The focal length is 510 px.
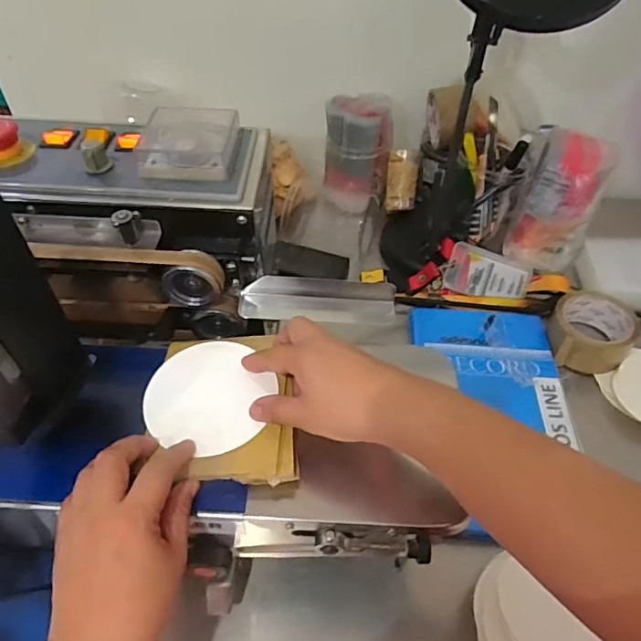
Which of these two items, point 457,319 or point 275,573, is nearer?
point 275,573

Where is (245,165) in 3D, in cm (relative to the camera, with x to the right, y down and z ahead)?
(-6.6, -13.5, 44.7)

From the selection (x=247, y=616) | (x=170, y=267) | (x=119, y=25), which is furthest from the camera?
(x=119, y=25)

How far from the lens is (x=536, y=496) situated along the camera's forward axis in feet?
0.892

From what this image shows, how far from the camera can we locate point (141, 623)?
0.280m

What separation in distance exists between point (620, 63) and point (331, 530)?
769 millimetres

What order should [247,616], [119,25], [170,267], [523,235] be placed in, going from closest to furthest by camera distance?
[170,267], [247,616], [523,235], [119,25]

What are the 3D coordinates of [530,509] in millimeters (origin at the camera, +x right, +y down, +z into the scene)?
(111, 100, 273)

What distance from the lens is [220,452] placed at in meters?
0.351

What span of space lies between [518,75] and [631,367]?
0.443 meters

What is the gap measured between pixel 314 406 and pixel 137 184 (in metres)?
0.244

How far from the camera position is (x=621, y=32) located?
28.05 inches

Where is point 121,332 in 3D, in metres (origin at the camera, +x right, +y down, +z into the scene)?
(-0.176, 0.011, 0.456)

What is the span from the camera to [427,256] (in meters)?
0.713

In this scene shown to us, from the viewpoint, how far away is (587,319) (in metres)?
0.666

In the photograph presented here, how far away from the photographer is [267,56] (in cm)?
89.7

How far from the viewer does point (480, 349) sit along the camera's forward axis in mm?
618

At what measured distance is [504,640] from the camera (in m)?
0.402

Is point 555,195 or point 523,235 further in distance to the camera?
point 523,235

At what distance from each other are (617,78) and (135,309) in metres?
0.752

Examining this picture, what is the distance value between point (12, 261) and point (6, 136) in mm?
202

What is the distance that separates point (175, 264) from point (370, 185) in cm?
45.8

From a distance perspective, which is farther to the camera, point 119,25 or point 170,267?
point 119,25
